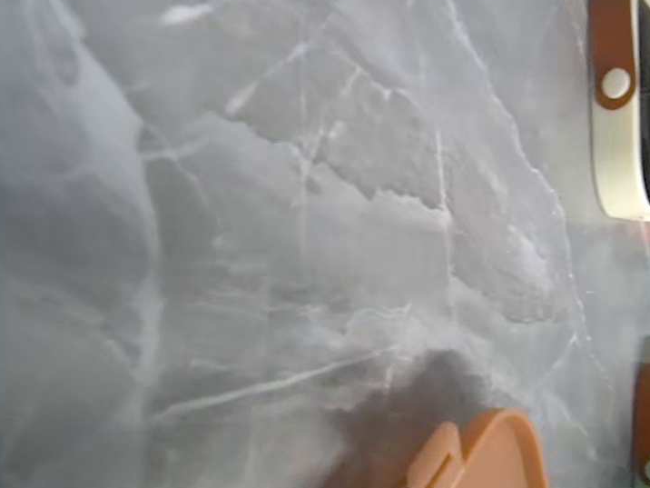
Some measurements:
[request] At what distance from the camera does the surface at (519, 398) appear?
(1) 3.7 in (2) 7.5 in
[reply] (2) 7.5 in
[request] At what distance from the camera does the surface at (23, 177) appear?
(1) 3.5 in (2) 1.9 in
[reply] (1) 3.5 in
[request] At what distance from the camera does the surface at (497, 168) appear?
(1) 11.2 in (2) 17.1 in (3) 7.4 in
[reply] (3) 7.4 in
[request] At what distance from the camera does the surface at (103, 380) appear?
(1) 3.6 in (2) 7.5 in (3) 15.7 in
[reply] (1) 3.6 in
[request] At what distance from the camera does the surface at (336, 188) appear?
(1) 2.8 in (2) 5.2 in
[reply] (2) 5.2 in
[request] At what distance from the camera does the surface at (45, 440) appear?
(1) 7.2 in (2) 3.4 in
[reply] (2) 3.4 in
